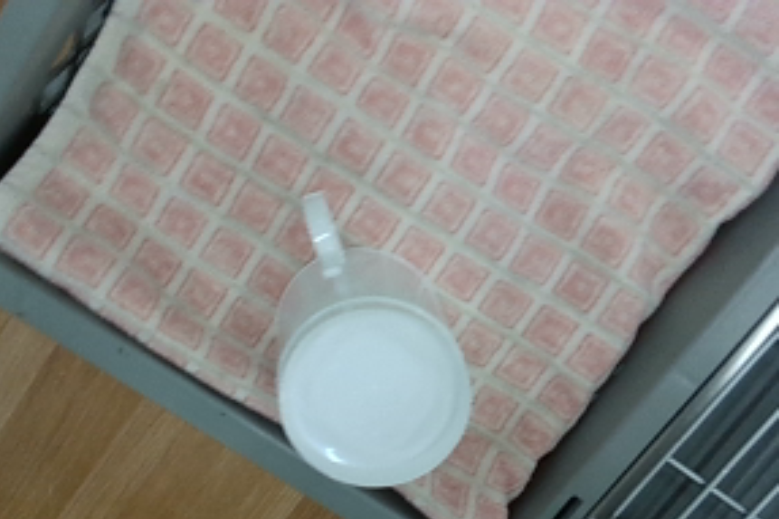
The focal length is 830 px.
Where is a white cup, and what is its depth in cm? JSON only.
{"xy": [373, 373], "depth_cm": 28.2}
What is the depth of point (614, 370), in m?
0.365
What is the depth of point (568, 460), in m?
0.361
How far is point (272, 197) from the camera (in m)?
0.341
